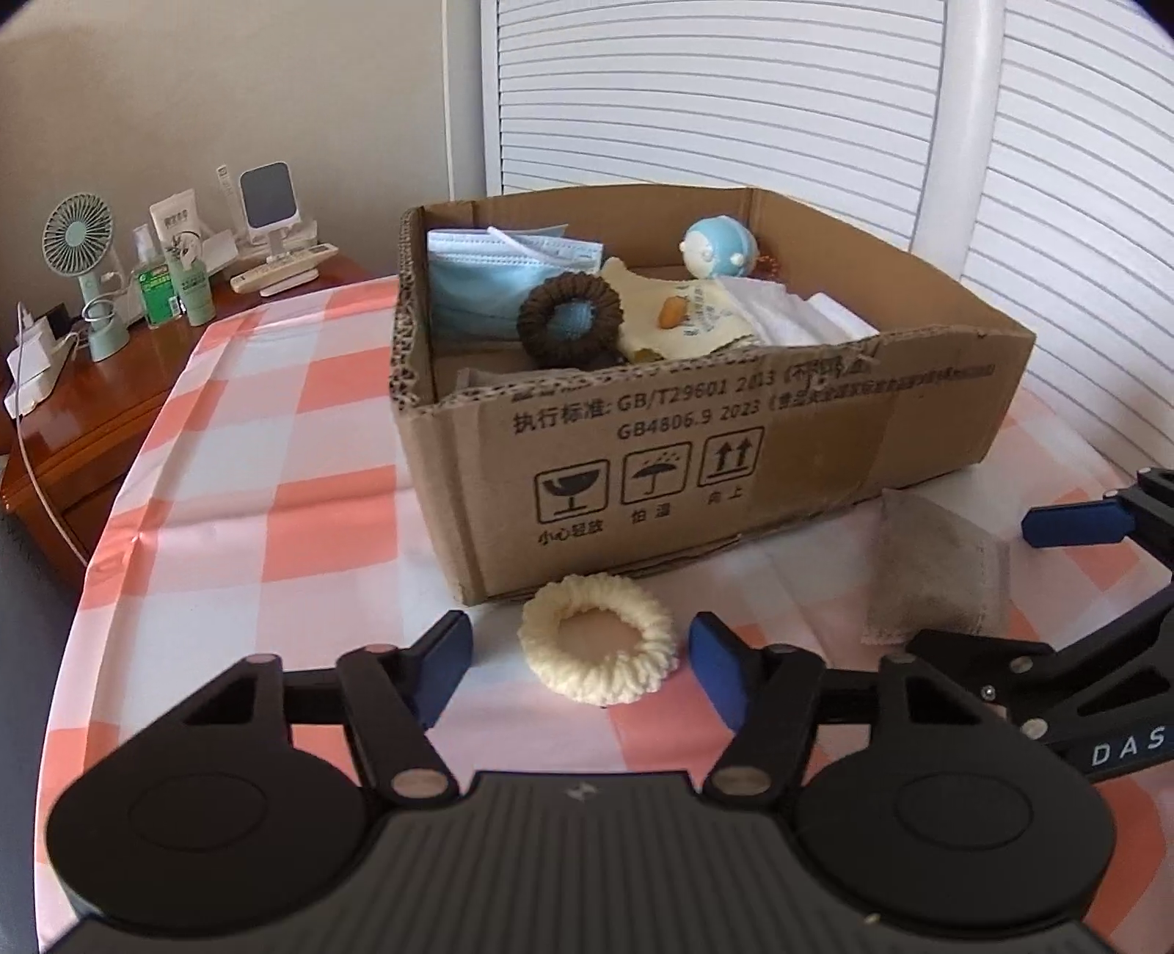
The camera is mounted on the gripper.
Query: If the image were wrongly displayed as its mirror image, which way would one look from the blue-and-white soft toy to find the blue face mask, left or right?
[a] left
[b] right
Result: b
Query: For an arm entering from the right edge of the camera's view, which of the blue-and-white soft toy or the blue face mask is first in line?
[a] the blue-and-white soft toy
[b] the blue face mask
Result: a
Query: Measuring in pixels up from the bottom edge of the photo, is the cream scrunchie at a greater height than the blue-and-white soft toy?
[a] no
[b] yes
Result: a
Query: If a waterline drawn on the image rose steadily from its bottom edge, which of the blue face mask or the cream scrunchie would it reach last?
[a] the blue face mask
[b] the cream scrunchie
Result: a
